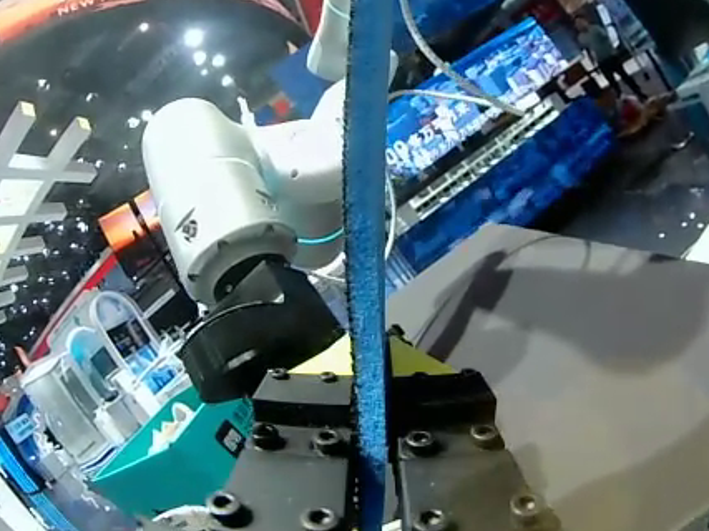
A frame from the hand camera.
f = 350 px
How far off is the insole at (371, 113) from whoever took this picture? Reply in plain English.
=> 0.06 m, roughly.
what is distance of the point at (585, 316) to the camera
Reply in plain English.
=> About 0.32 m.
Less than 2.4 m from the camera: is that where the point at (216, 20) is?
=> no
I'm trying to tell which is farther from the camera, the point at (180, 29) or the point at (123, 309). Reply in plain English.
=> That would be the point at (123, 309).
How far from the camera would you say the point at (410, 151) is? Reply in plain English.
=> Estimated at 2.30 m.
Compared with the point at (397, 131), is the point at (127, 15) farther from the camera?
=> yes
